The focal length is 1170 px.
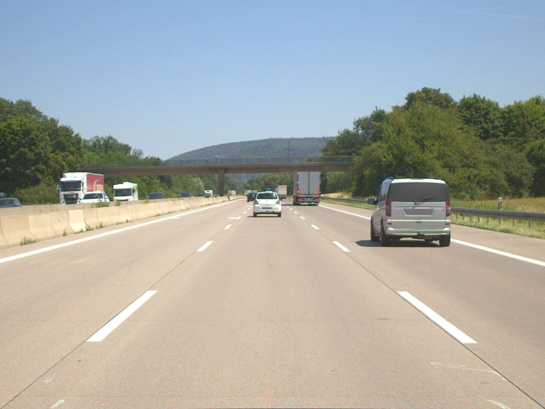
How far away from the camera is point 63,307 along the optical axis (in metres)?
15.4

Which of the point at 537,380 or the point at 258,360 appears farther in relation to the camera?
the point at 258,360

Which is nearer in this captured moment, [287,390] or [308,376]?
[287,390]

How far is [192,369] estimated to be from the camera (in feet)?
32.9

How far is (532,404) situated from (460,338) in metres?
3.79

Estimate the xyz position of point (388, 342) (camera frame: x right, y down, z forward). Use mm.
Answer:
(1189, 1397, 11927)

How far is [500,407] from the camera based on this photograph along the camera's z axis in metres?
8.34

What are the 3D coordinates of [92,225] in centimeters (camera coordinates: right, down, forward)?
(-674, 78, 4381)

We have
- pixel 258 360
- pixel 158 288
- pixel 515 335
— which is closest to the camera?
pixel 258 360

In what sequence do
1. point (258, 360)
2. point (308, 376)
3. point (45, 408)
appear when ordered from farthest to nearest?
point (258, 360), point (308, 376), point (45, 408)

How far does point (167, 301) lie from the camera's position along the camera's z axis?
1605cm

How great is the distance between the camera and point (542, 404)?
27.4ft

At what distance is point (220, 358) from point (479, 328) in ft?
12.1

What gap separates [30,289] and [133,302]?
2.67 metres

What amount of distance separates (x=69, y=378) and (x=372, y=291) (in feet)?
29.5

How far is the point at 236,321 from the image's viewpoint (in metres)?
13.7

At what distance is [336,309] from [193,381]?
5914 mm

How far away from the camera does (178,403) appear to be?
27.8ft

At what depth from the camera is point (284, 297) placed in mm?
16947

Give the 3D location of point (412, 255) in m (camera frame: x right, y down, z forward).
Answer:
(3.37, 1.21, 28.00)

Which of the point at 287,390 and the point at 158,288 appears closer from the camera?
the point at 287,390

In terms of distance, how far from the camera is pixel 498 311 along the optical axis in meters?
15.2

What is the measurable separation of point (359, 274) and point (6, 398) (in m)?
13.5
